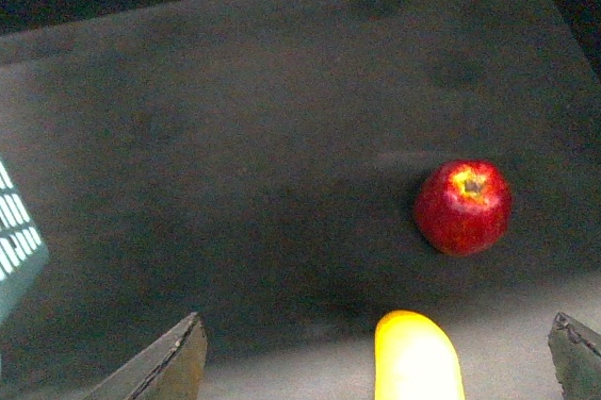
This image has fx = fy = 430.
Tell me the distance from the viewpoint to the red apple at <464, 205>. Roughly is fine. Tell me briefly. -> I'd estimate 31 centimeters.
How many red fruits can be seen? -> Just one
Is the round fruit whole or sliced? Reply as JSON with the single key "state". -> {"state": "whole"}
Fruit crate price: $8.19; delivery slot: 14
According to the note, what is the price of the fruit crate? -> $8.19
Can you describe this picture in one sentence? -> A shiny red apple-like fruit and a bright yellow rounded object sit on a dark surface, with part of a pale slotted container at the left edge and gripper fingers at the bottom.
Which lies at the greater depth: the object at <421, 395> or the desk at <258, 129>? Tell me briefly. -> The desk, I'd say.
